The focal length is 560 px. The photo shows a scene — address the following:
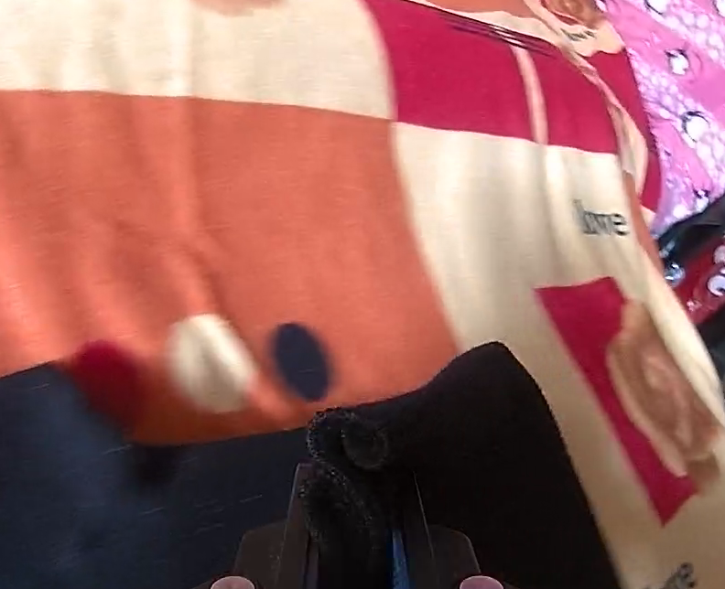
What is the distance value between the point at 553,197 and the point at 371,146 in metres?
0.151

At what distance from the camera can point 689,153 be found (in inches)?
30.19

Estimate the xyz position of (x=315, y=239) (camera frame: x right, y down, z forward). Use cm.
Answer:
(-2.1, -2.5, 24.8)

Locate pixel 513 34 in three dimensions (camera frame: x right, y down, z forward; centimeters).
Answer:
(11.4, -20.1, 38.8)

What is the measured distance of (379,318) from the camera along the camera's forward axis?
0.250 m

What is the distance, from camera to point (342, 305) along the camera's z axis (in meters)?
0.243

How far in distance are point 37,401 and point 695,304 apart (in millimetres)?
1835

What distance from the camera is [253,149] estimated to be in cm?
24.1

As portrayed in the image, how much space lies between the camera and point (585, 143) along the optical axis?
401 mm

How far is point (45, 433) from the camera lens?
0.137 metres

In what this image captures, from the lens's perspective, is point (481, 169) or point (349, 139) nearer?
point (349, 139)

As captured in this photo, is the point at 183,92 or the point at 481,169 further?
the point at 481,169

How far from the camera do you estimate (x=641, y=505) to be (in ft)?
0.877

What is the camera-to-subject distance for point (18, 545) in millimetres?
116

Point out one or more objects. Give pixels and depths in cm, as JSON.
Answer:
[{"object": "blanket", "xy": [138, 165], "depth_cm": 20.8}]

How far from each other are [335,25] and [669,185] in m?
0.647

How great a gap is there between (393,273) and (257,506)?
0.140m

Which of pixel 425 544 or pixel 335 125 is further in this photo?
pixel 335 125
